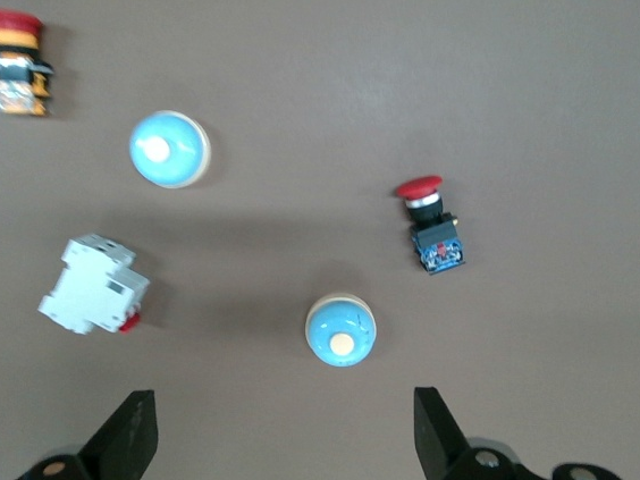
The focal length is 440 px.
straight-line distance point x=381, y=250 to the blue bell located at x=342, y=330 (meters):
0.081
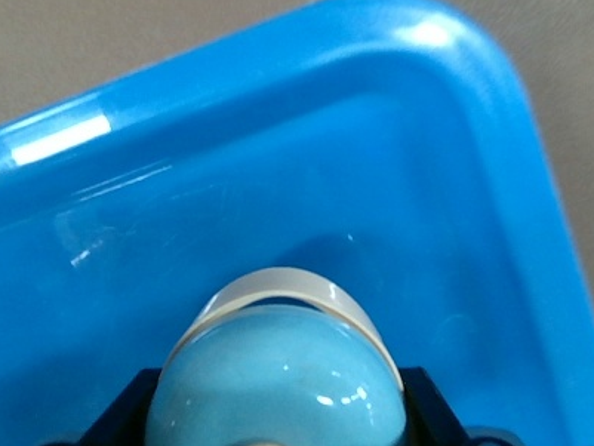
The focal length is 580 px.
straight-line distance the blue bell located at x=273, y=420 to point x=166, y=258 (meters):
0.073
